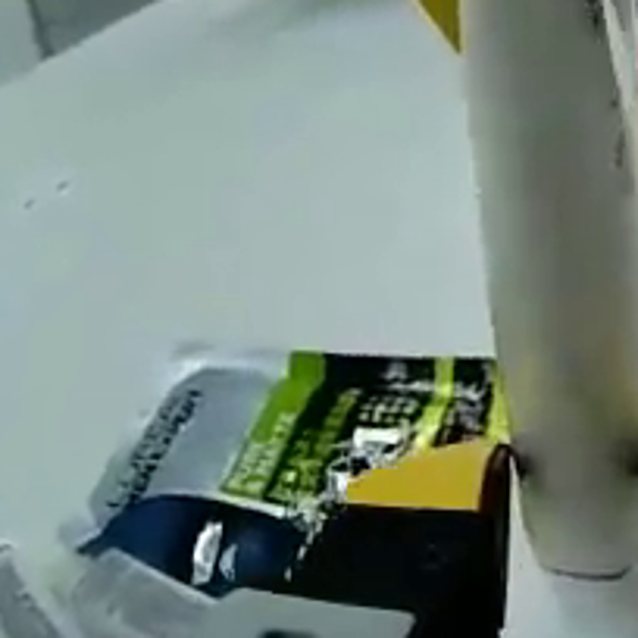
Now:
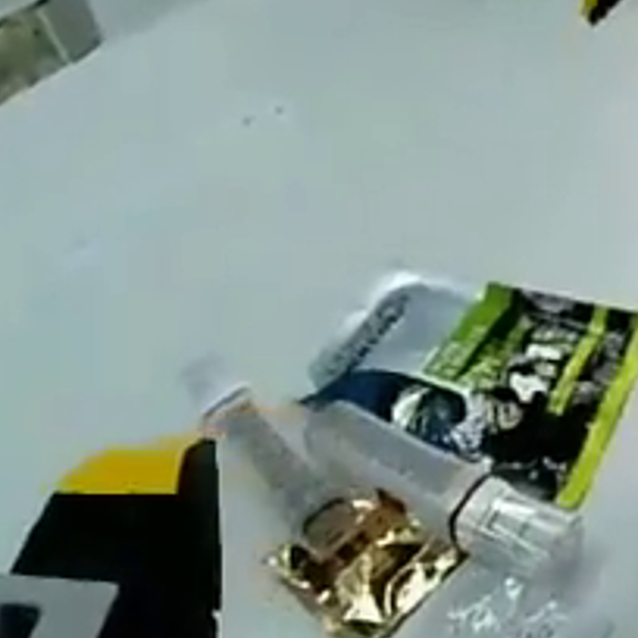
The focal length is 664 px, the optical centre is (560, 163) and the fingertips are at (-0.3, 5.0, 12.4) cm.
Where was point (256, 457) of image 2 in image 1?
out of view
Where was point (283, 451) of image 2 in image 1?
[50, 635]
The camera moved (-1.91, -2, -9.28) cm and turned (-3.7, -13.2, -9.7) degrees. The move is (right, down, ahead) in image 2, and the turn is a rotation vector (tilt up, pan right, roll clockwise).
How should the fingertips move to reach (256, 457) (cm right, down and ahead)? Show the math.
Same point in image 1: out of view, so can't triangulate
Depth ≈ 23.6 cm
Right of the camera ≈ -12.7 cm
Down from the camera ≈ 12.3 cm
From the fingertips = (right, down, depth) − fingertips = (-12.7, 12.3, 23.6) − (-0.3, 5.0, 12.4) = (-12.4, 7.3, 11.2) cm
Would the fingertips close on that exact spot? no
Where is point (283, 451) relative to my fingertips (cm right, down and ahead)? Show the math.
Same point in image 1: (50, 635)
Lens distortion: too large to triangulate
Depth ≈ 23.9 cm
Right of the camera ≈ -11.5 cm
Down from the camera ≈ 12.0 cm
From the fingertips = (right, down, depth) − fingertips = (-11.5, 12.0, 23.9) − (-0.3, 5.0, 12.4) = (-11.2, 7.0, 11.5) cm
Would the fingertips close on that exact spot? no
